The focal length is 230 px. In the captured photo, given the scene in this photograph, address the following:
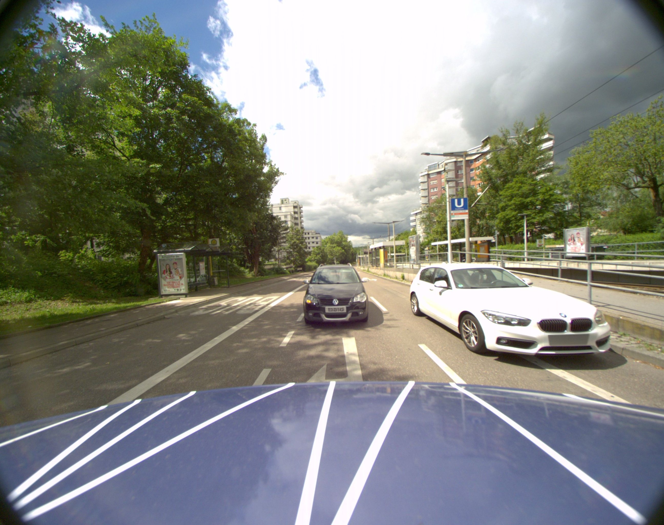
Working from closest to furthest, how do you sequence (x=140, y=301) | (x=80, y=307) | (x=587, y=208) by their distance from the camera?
(x=80, y=307) → (x=140, y=301) → (x=587, y=208)

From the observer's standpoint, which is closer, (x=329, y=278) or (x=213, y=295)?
(x=329, y=278)

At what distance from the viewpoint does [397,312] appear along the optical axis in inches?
300

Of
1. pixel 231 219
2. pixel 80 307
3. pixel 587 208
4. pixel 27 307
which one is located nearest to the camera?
pixel 27 307

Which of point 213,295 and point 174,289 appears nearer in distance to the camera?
point 174,289

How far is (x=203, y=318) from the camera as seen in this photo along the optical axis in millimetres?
7712

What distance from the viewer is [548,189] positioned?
3664 centimetres

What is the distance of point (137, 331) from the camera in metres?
6.46

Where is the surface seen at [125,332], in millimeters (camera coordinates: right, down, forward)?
(-5458, 1775, 6124)

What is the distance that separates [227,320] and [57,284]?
11.2 meters

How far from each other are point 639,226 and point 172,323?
2113 inches

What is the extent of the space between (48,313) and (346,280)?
11947mm

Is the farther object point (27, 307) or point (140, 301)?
point (140, 301)

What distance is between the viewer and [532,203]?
3933cm

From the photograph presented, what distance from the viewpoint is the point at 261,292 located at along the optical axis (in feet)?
48.3

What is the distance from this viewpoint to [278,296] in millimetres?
12358

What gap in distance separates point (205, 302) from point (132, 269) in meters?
8.08

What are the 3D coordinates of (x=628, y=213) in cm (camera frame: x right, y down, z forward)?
(3712, -652, 2931)

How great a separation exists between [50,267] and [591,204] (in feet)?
226

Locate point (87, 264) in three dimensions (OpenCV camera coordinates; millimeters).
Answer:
(-13554, -32, 12864)

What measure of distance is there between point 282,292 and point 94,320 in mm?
8117

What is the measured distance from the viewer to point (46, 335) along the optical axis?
5.92 metres

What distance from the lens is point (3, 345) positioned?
522 centimetres
